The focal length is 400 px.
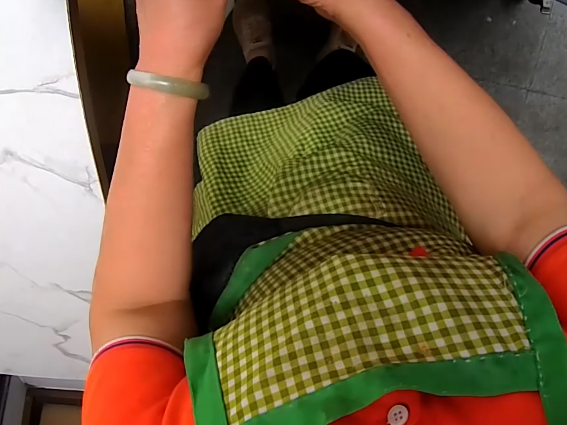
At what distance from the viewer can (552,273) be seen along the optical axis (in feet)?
0.710

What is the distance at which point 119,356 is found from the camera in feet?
0.863

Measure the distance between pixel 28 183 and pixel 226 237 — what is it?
29.4 centimetres

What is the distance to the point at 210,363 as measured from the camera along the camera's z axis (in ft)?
0.762

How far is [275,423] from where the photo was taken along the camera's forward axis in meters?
0.178

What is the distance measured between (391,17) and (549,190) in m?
0.178

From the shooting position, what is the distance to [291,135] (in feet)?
1.963

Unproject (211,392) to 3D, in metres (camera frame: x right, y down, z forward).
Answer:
(-0.042, 0.106, 0.213)

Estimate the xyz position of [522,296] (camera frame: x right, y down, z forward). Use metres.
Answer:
(0.138, 0.047, 0.193)

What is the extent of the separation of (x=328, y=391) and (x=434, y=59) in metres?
0.242

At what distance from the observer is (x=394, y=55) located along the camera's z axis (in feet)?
0.897

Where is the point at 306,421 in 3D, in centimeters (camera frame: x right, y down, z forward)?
(1.2, 10.0, 17.1)

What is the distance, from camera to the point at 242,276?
1.221 feet

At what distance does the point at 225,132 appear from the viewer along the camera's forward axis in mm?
631

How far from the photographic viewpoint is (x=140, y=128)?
28.9 cm
